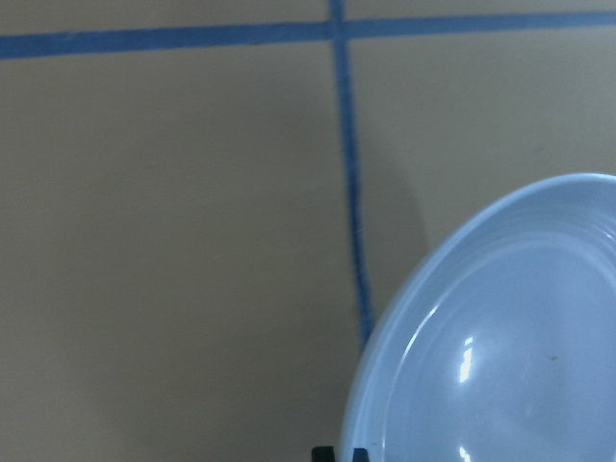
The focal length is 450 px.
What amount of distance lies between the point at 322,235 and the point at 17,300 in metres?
0.15

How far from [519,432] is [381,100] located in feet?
0.60

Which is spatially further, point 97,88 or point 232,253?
point 232,253

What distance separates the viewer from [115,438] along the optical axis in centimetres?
22.1

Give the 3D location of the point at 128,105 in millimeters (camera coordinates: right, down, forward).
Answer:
(-83, -59, 207)

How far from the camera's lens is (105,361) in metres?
0.21

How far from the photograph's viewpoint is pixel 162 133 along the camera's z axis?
0.701 ft

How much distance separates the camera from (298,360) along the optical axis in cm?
25.2

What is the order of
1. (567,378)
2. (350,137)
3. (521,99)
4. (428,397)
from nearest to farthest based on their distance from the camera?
(428,397), (567,378), (350,137), (521,99)

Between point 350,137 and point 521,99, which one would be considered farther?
point 521,99

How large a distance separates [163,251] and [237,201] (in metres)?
0.04

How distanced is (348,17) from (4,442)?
0.886 ft

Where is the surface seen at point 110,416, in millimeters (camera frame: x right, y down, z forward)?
(-97, 89, 219)

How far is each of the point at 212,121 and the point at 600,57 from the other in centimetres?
27.0

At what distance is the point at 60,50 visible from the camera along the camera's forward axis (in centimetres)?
19.6

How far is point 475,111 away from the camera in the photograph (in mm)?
277

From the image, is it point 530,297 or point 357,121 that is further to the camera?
point 357,121

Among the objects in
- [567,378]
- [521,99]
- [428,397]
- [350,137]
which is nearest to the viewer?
[428,397]

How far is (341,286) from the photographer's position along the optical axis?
258 millimetres

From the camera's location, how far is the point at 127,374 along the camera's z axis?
22.0cm

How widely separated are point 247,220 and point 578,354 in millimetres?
171

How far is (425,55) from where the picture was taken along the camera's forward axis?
0.26 metres

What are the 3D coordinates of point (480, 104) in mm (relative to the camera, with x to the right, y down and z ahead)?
(106, -80, 276)
